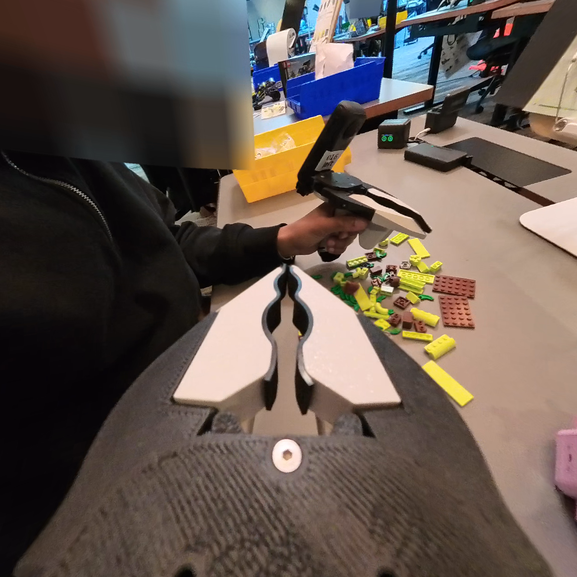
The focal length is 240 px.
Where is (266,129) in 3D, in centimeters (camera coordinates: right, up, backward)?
(-8.2, 57.9, -88.4)

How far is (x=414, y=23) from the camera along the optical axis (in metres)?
2.266

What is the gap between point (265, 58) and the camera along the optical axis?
2.187 meters

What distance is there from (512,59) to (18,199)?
297.1 centimetres

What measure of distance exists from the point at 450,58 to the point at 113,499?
411.7cm

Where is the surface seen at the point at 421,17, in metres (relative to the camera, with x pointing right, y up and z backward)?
(1.184, 2.410, -2.156)

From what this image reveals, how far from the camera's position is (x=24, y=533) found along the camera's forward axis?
20.8 cm

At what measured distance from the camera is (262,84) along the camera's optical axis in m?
1.210

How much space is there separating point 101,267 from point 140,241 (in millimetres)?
73

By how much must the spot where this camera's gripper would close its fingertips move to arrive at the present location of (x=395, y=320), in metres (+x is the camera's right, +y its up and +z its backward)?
(0.136, -0.056, -0.156)

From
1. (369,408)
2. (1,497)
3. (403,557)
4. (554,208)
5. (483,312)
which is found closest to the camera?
(403,557)

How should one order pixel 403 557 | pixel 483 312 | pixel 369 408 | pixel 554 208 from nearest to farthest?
pixel 403 557 < pixel 369 408 < pixel 483 312 < pixel 554 208

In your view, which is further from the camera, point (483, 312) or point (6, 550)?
point (483, 312)

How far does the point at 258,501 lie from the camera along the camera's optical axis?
44 millimetres

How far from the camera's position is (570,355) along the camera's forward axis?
248 millimetres

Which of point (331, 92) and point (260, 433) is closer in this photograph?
point (260, 433)

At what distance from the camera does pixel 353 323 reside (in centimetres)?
9.0

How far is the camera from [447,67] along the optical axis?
2.737 meters

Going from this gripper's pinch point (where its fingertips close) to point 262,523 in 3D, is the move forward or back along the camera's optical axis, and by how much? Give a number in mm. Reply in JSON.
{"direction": "back", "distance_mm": 111}

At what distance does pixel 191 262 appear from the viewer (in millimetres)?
437

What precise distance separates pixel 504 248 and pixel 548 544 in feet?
1.094

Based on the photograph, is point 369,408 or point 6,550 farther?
point 6,550

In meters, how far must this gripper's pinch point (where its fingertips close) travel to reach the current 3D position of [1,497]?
0.295

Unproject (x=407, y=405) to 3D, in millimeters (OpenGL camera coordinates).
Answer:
(31, -31, -63)

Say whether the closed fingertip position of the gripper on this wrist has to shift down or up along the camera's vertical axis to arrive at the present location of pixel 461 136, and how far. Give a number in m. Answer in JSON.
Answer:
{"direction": "up", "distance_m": 0.387}

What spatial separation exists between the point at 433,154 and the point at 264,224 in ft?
1.399

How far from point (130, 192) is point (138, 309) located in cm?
15.3
